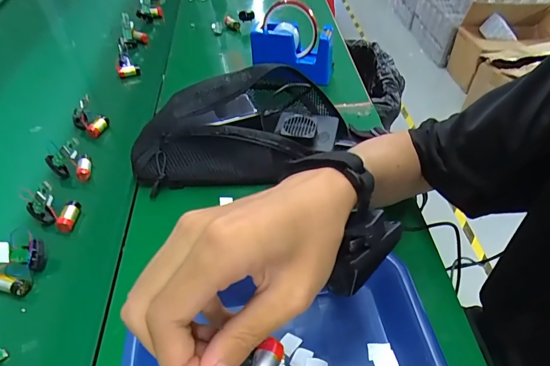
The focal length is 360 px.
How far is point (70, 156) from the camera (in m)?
0.445
